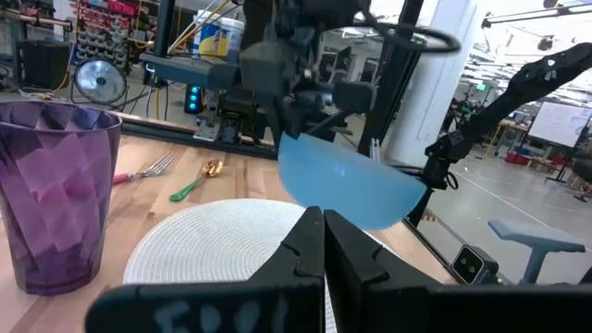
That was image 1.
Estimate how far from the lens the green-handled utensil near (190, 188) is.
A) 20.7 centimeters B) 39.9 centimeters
B
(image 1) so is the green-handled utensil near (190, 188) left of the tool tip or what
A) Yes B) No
A
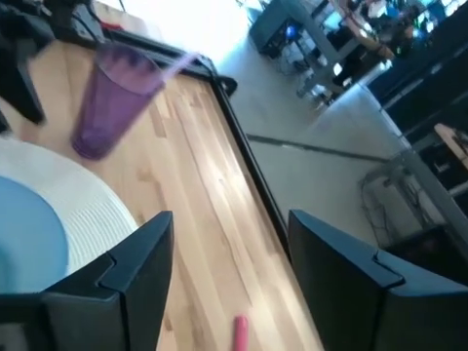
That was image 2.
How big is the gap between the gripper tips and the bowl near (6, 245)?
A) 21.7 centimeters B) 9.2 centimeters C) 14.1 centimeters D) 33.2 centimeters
D
